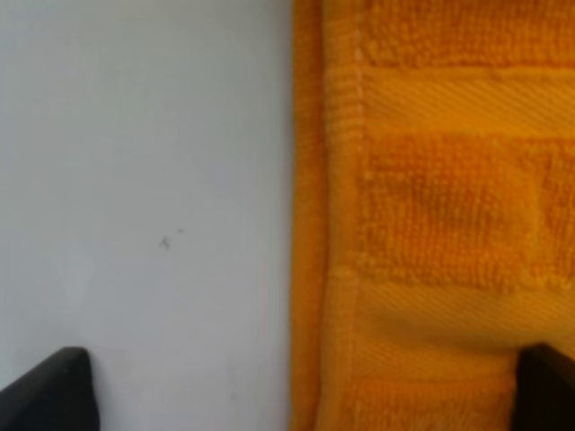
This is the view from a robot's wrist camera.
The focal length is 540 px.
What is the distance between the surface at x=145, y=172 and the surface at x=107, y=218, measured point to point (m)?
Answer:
It comes to 0.014 m.
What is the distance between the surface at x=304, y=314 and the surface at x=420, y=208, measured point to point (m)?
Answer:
It comes to 0.036 m.
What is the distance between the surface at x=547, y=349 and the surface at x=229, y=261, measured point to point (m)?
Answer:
It comes to 0.070 m.
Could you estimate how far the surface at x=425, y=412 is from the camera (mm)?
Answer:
Its depth is about 128 mm.
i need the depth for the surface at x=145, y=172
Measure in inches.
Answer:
It's 4.4 in away.
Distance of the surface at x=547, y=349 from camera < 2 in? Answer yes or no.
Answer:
No.
